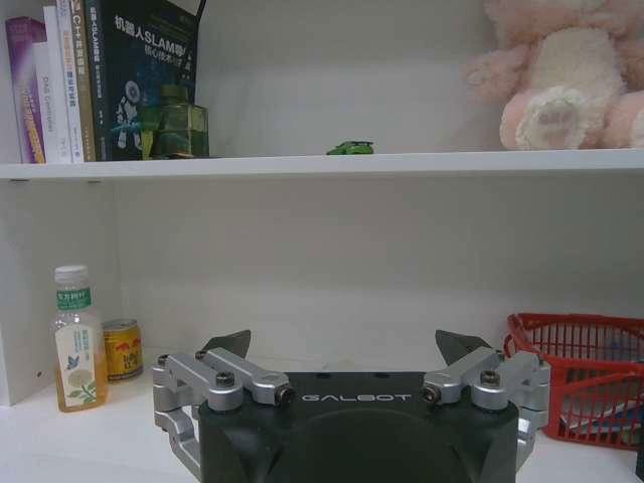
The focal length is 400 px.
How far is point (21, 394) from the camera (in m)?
0.589
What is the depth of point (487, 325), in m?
0.643
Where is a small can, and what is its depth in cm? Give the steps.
Pixel: (123, 348)
Edge pixels: (120, 319), (126, 379)
Size in pixels = sqrt((126 - 120)^2 + (379 - 319)^2) = 60 px
Actual size: about 9.8 cm
Distance from the camera = focal length * actual size / size in pixels = 400 * 9.8 / 60 = 65.3 cm
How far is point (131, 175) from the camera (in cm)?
48.2
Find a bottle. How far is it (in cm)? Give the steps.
Pixel: (79, 340)
Edge pixels: (75, 266), (83, 409)
Size in pixels = sqrt((83 - 75)^2 + (409 - 266)^2) = 143 px
Actual size: about 20.6 cm
Distance from the camera = focal length * actual size / size in pixels = 400 * 20.6 / 143 = 57.6 cm
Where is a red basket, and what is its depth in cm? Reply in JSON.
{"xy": [585, 377], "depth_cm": 44.9}
